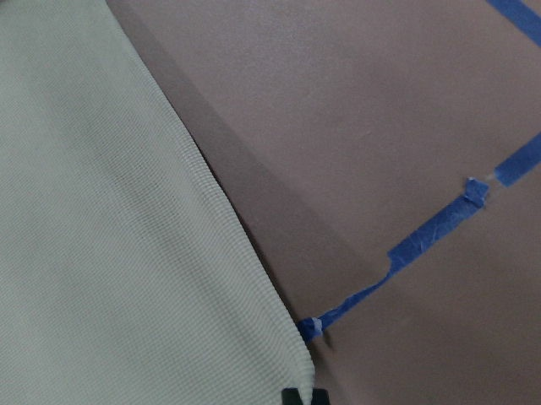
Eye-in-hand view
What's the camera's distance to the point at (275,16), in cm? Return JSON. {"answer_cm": 21.7}
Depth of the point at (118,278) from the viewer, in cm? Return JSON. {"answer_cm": 21.8}
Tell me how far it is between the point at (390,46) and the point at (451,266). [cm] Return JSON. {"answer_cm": 11.2}
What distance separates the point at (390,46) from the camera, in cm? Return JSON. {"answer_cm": 19.8}
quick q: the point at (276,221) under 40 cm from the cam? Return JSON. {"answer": true}
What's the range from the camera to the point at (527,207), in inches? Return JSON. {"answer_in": 6.7}
